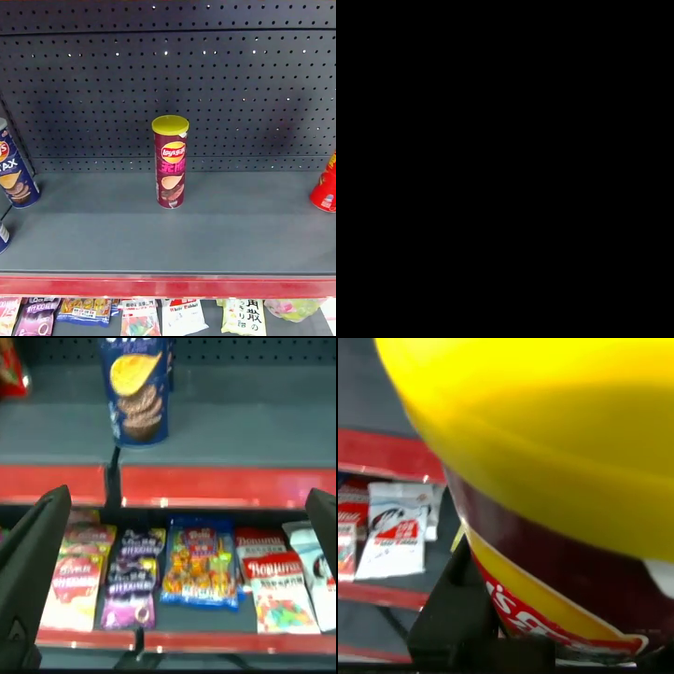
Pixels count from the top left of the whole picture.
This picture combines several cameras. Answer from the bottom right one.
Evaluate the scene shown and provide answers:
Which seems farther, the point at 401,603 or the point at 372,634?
the point at 372,634

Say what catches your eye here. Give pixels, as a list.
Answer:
- yellow-lidded chip can (609,459)

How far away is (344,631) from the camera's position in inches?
38.70

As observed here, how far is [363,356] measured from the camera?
1.323ft

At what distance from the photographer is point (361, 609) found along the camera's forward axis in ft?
3.326

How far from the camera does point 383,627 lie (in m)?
0.984

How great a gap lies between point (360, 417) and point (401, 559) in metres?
0.401

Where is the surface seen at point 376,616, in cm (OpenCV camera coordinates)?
(-40.3, 34.7, 100.0)

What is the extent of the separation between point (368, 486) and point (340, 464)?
0.476 m

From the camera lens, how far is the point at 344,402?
33.7 centimetres

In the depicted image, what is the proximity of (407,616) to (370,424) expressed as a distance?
0.819 meters

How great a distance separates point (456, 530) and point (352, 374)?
1.347ft

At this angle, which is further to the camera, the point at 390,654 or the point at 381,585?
the point at 390,654

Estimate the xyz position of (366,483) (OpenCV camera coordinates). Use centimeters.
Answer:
(-34.1, -5.7, 78.7)

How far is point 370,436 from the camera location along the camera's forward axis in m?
0.309

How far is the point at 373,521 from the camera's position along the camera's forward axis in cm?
68.8

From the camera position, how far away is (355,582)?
0.659 metres

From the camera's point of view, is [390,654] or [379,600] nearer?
[379,600]
